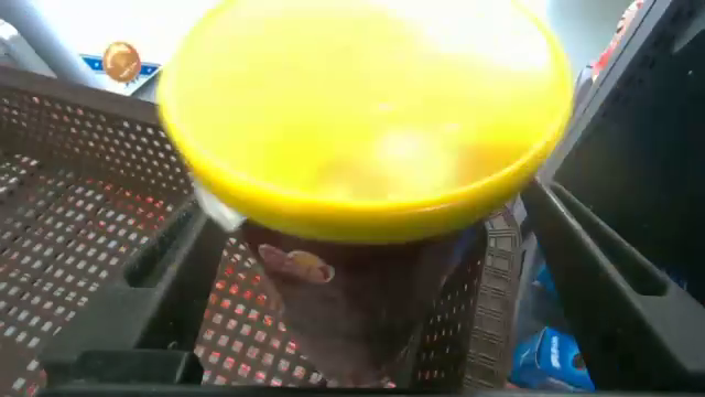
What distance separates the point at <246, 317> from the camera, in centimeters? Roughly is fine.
25
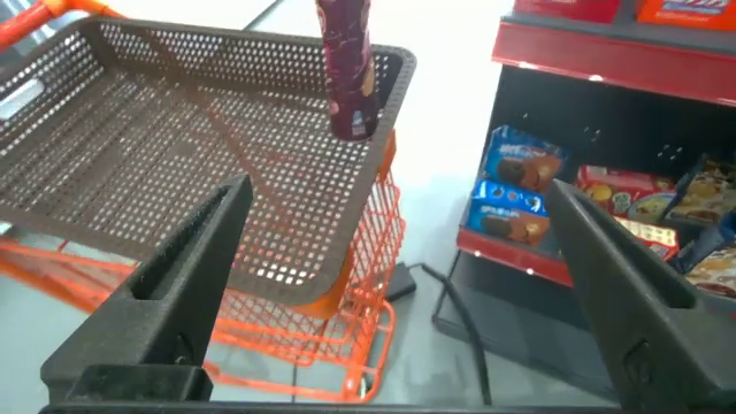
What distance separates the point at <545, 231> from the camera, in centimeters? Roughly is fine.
65
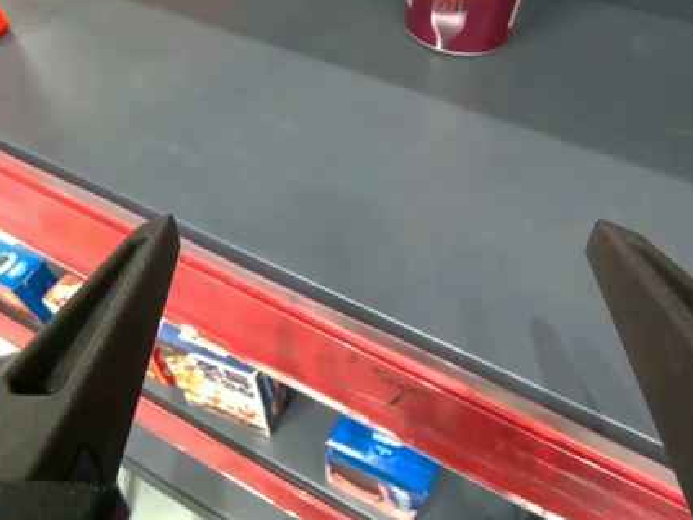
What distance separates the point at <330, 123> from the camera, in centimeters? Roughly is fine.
30
